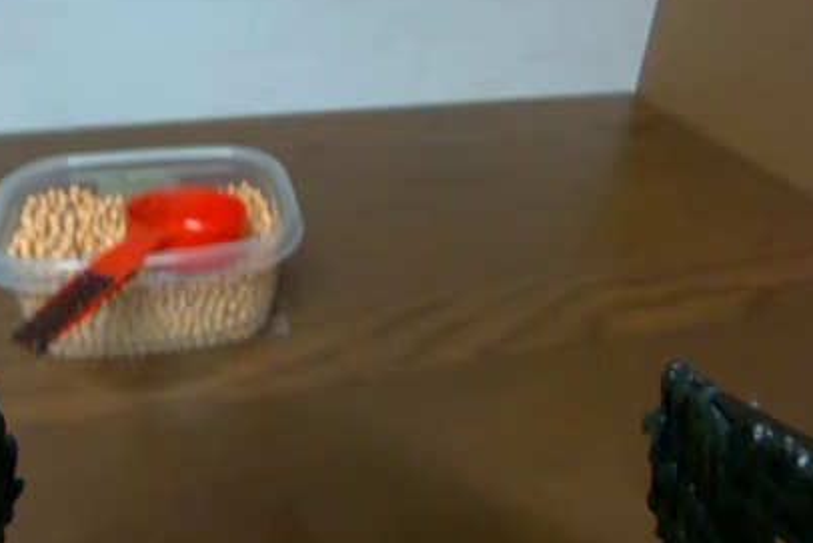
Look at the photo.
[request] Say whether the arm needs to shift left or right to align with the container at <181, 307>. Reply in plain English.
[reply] With respect to the fingers, the container at <181, 307> is located on the left.
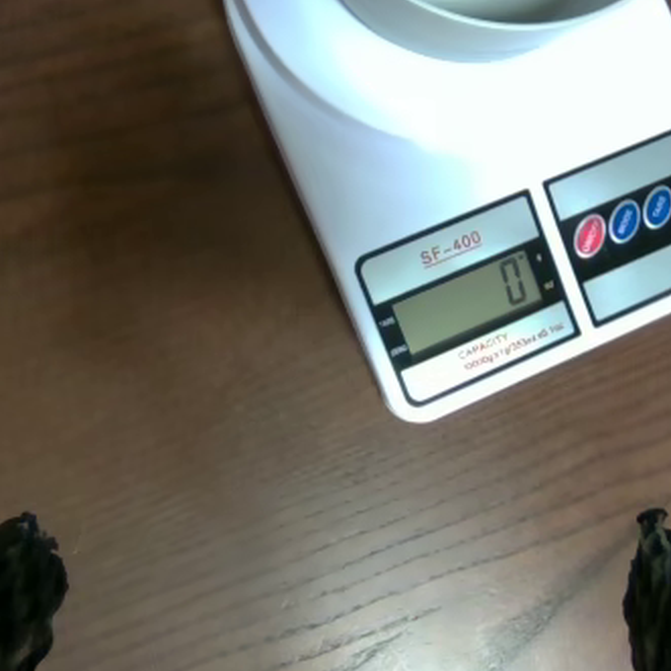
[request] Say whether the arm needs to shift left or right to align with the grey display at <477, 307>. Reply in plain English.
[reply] With respect to the fingers, the grey display at <477, 307> is located on the right.
